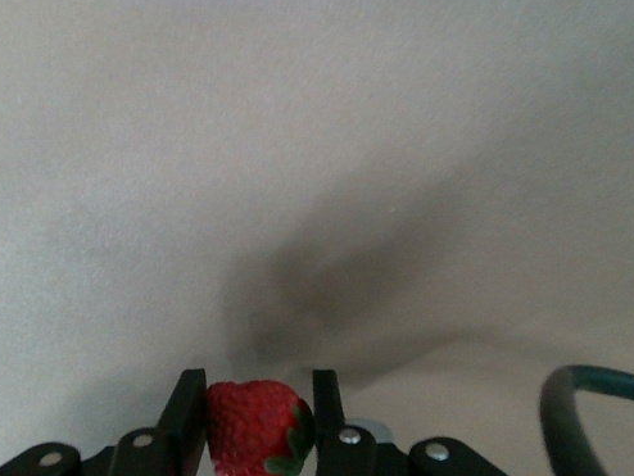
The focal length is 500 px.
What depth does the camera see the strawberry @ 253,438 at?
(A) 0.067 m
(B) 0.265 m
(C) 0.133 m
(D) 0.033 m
C

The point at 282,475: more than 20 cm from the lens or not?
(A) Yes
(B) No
B

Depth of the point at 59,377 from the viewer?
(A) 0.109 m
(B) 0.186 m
B

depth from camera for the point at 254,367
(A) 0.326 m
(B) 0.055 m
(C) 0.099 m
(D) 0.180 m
D

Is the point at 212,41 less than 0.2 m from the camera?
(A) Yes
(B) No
A

